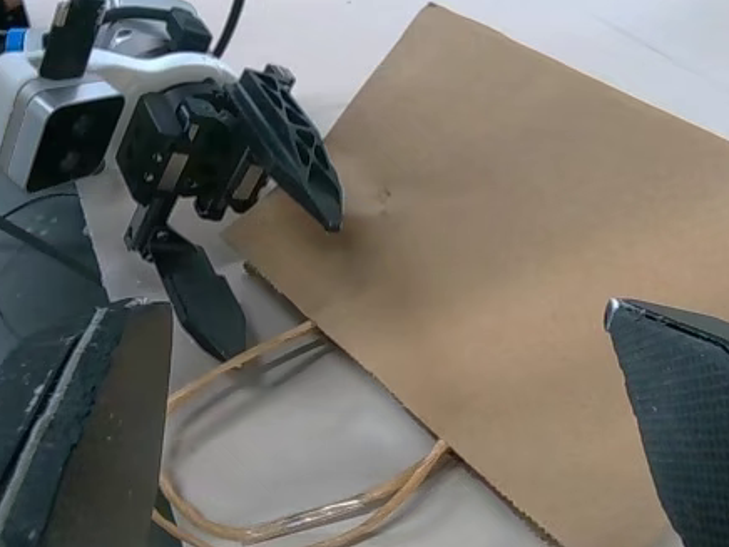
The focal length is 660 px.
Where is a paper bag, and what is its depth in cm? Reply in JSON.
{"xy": [519, 193], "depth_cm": 25.1}
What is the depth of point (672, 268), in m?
0.217
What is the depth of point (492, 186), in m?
0.256
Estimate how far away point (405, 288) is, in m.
0.260
